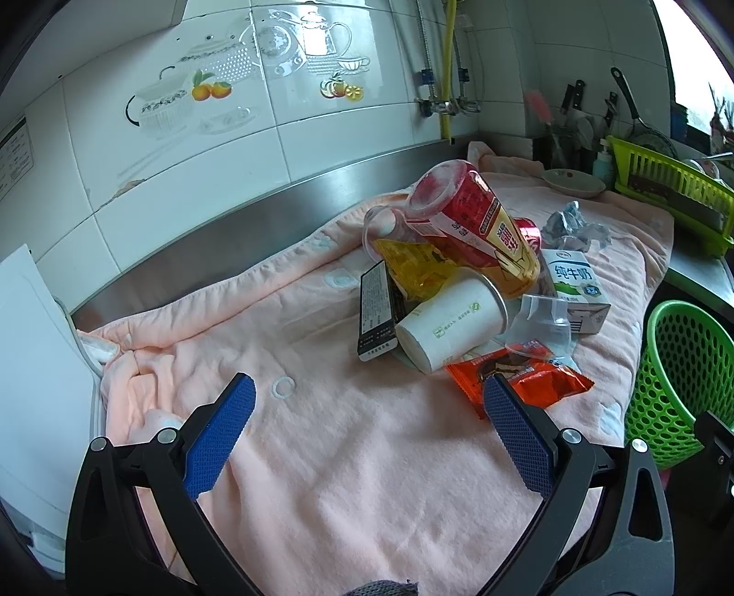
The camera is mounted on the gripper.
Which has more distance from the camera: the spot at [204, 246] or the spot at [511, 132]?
spot at [511, 132]

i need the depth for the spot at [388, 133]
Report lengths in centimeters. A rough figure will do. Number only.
53

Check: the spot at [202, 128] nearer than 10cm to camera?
No.

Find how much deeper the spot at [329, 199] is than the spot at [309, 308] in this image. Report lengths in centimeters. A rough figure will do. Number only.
14

